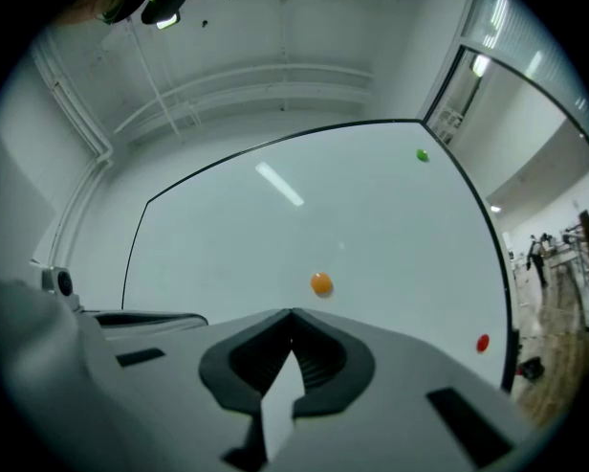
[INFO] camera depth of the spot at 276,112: 1516 millimetres
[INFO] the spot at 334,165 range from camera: 285 millimetres
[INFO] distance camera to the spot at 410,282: 172 millimetres
